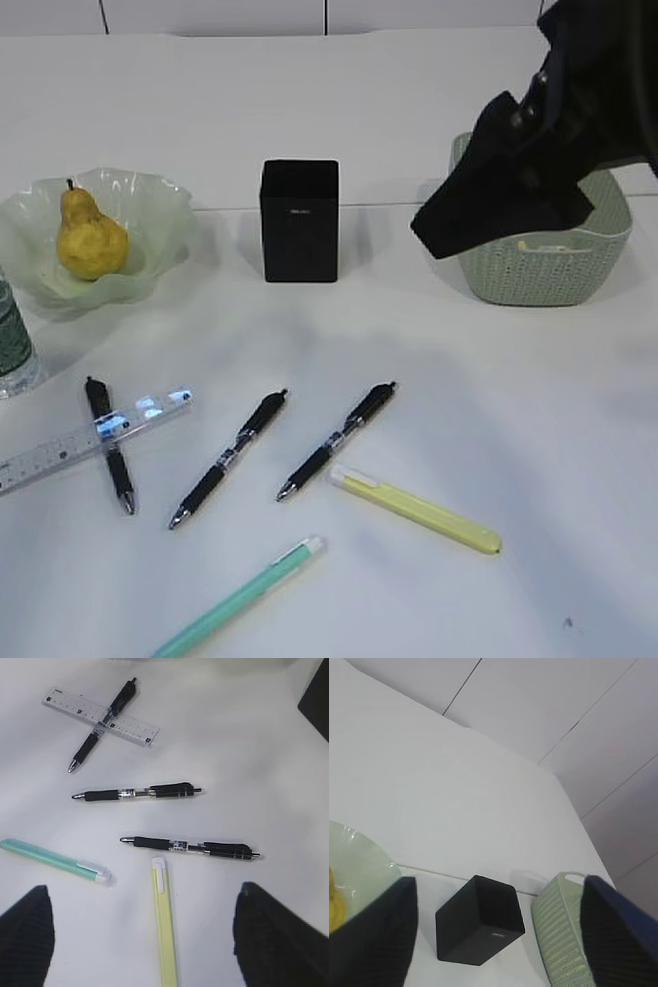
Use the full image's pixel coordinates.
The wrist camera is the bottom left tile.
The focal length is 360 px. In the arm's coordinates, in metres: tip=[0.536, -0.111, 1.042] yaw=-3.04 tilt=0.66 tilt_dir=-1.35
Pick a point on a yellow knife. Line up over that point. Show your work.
Yellow knife: pixel (164, 932)
Spot straight below the gripper: (159, 898)
Error right in the picture: about 0.004 m
Error up in the picture: about -0.033 m
Picture right, in the arm's axes = (cos(yaw), sin(yaw)) = (cos(-3.04), sin(-3.04)) = (-0.995, -0.101)
Picture up, in the arm's axes = (-sin(yaw), cos(yaw)) = (0.101, -0.995)
Move = error right * picture right + error up * picture up = 0.004 * (-0.995, -0.101) + (-0.033) * (0.101, -0.995) = (-0.007, 0.032) m
New position = tip + move = (0.536, -0.111) + (-0.007, 0.032) = (0.529, -0.079) m
Distance to move = sqrt((-0.007)^2 + 0.032^2) = 0.033 m
Lined up already (within 0.02 m)? 0.033 >= 0.02, so no
